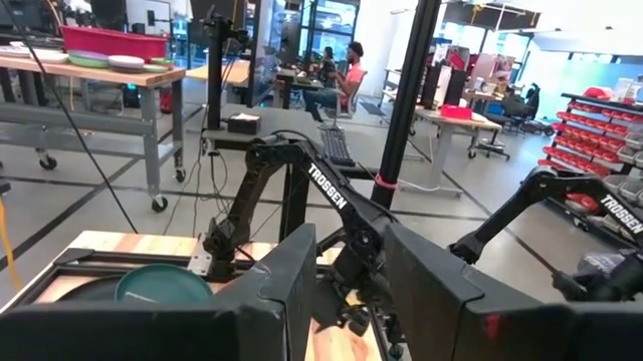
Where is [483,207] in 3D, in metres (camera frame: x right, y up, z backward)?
(1.815, -0.265, -3.688)

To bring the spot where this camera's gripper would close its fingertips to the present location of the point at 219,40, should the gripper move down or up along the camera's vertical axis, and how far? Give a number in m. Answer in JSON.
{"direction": "up", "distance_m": 0.524}

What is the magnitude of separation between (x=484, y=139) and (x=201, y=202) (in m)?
4.772

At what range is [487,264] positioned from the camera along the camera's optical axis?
281.8cm

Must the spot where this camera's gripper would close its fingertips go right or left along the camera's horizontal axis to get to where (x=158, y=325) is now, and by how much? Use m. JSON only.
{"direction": "left", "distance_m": 0.028}

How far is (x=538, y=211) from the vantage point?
4.144m

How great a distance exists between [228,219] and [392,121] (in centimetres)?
41.7

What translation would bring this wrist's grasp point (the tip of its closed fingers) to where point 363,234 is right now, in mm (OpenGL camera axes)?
(53, -62, -416)

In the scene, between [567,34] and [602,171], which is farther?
[567,34]

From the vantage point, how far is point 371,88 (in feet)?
18.543

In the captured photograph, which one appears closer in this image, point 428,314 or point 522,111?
point 428,314

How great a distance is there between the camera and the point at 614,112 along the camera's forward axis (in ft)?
12.347

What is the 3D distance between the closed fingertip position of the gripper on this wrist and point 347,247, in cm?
47.0

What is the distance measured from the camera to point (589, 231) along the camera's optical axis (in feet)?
12.405

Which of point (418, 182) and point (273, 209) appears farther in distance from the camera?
point (418, 182)

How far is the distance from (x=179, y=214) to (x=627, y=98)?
4.908 metres

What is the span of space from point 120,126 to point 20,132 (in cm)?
85.7

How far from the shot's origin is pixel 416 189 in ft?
12.462

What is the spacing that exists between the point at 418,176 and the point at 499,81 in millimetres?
2342

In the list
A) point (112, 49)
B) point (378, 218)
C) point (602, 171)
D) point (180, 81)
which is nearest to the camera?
point (378, 218)

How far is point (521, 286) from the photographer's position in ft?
8.514

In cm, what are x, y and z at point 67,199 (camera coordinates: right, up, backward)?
(-195.7, -11.6, -245.8)

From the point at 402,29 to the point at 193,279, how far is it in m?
5.663

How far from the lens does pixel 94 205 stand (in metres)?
2.442

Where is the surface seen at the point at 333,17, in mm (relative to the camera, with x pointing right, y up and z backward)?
(147, 2765, -5377)

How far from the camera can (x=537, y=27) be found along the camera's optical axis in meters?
5.291

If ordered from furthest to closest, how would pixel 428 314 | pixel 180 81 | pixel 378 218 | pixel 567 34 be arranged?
pixel 567 34, pixel 180 81, pixel 378 218, pixel 428 314
